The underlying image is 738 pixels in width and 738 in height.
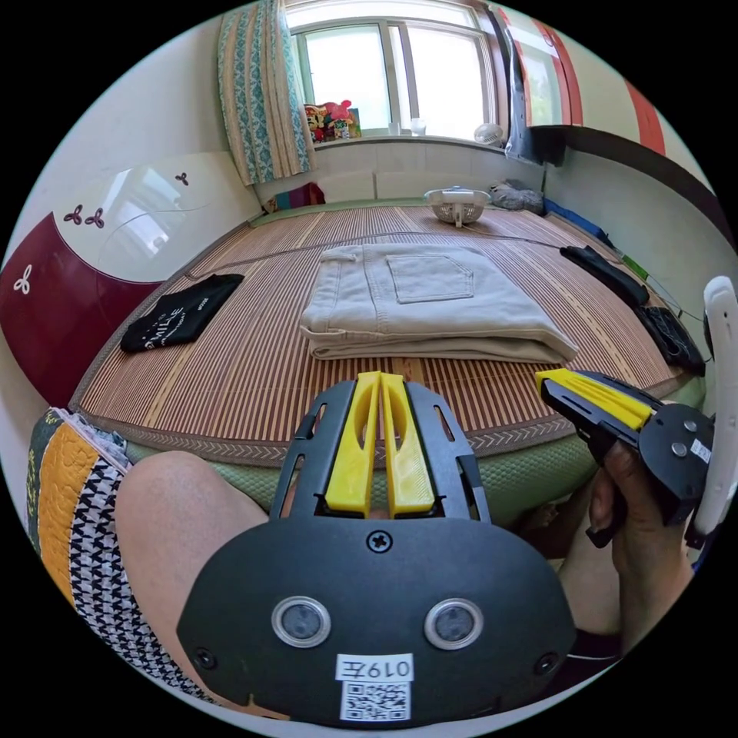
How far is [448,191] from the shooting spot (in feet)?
2.839

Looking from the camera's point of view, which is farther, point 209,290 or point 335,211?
point 335,211

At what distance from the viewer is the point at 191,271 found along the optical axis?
904mm

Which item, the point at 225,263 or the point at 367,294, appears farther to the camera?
the point at 225,263

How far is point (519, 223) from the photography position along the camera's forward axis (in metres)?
1.059

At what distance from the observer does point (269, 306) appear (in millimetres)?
554

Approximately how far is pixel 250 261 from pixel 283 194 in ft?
4.683

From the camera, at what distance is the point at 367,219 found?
3.570ft

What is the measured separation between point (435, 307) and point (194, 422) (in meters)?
0.515

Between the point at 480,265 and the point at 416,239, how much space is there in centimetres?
41.1

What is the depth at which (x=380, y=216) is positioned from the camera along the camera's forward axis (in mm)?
1128

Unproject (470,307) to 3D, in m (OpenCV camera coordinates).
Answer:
(0.183, -0.128, 0.373)

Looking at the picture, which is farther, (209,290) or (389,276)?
(209,290)

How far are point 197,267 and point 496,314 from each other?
150.8cm

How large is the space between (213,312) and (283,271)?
28.9 cm

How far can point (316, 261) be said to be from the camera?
28.00 inches

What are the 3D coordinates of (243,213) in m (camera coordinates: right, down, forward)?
(-1.144, -1.422, 1.386)

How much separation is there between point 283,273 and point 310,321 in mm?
491

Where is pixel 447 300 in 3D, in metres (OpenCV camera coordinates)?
(0.142, -0.142, 0.388)

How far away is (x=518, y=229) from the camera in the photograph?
0.946m

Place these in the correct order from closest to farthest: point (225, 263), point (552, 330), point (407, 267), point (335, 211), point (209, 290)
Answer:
point (552, 330)
point (407, 267)
point (209, 290)
point (225, 263)
point (335, 211)

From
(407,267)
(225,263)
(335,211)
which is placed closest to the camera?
(407,267)

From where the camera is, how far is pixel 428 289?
40.6cm
